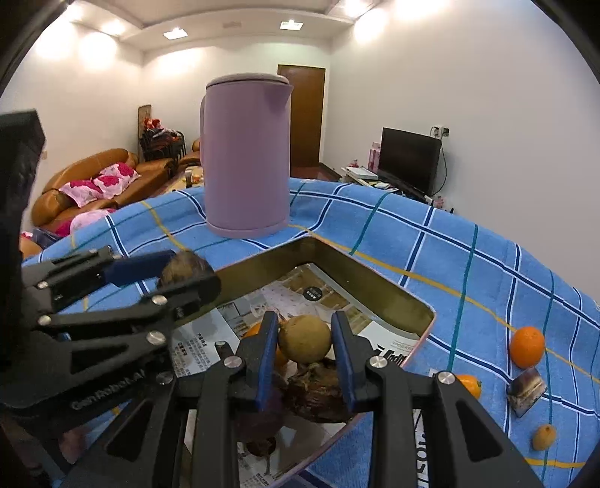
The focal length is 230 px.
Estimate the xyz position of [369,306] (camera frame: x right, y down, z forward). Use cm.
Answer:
(6.3, 4.5, 20.9)

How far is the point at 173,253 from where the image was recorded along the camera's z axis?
0.489ft

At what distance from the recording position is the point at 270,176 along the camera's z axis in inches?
11.53

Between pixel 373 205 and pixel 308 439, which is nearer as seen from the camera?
pixel 308 439

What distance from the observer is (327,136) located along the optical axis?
3.71m

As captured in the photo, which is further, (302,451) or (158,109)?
(158,109)

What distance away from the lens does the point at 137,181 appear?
6.892 feet

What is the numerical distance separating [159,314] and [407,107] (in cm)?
234.3

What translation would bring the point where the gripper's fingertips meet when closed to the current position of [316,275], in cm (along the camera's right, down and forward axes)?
(1.4, -1.9, 11.3)

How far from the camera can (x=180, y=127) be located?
10.632 ft

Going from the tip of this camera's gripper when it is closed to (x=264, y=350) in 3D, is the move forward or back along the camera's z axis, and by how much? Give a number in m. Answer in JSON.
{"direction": "back", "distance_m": 0.041}

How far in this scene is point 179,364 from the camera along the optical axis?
14.7 centimetres

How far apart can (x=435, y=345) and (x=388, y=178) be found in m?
2.03

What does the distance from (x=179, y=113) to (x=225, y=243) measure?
4353 mm

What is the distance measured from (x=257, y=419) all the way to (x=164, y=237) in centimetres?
29.8

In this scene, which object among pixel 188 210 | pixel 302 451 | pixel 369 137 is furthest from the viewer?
pixel 369 137

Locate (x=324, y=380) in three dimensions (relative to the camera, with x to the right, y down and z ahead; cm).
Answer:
(1.0, 5.8, 9.9)

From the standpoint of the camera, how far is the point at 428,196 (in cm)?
146.5

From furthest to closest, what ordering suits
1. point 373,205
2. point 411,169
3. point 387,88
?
point 387,88 → point 411,169 → point 373,205

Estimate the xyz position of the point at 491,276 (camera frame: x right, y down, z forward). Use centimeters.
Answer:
(24.6, 2.3, 22.6)

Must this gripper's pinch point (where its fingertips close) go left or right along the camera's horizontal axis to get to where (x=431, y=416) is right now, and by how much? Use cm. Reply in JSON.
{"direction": "right", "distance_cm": 4.3}

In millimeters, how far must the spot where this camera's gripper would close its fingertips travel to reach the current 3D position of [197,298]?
61

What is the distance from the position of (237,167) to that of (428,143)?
5.348 ft

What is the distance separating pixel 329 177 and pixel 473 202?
8.582 ft

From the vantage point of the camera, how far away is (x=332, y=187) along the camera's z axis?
379 millimetres

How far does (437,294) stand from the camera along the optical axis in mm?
228

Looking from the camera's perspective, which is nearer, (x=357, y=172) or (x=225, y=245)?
(x=225, y=245)
